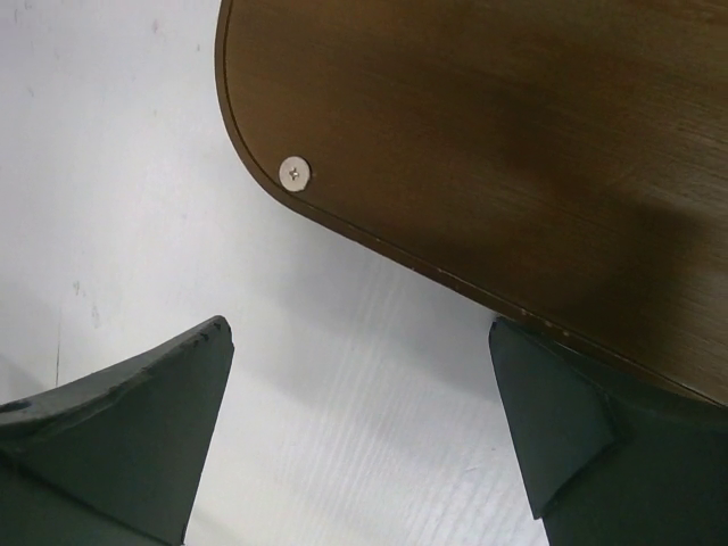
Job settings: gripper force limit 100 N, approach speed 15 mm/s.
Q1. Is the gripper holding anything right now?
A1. No, its fingers are open with nothing held between them.

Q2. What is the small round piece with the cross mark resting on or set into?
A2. It is on the brown wood-grained panel, next to the rim at its rounded corner.

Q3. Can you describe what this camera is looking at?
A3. A brown, wood-grained panel with a rounded corner and a raised rim sits over a pale, lightly marked surface. A round, light-coloured screw head or disc with a cross mark is near the panel's corner. Two dark gripper fingers reach in from the bottom left and bottom right.

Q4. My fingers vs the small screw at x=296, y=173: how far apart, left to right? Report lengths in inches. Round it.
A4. left 1 in

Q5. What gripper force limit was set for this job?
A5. 100 N

